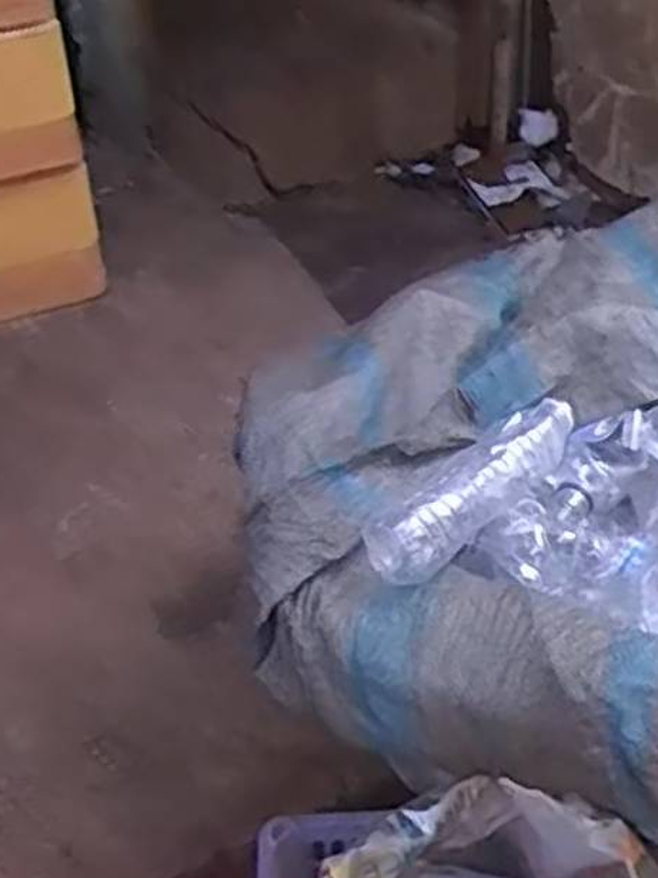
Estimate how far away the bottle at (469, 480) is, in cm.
78.8
